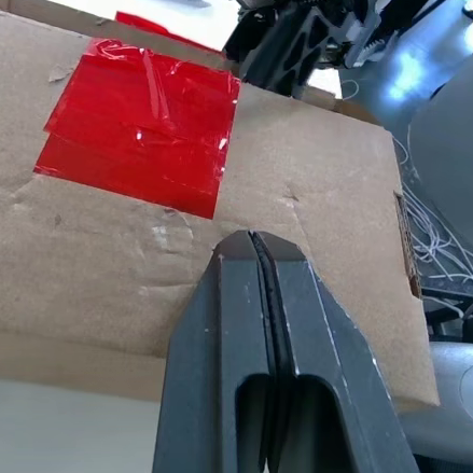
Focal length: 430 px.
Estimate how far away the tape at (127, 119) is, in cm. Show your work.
Actual size ≈ 4.8 cm
Edge pixels: (58, 101), (228, 147)
Size in pixels = √((228 − 58)² + (147 − 101)²) = 176 px
Distance from the camera = focal length × actual size / size in pixels = 430 × 4.8 / 176 = 11.7 cm
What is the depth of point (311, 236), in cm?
11.6
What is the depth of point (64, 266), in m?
0.09
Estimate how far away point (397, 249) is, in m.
0.12
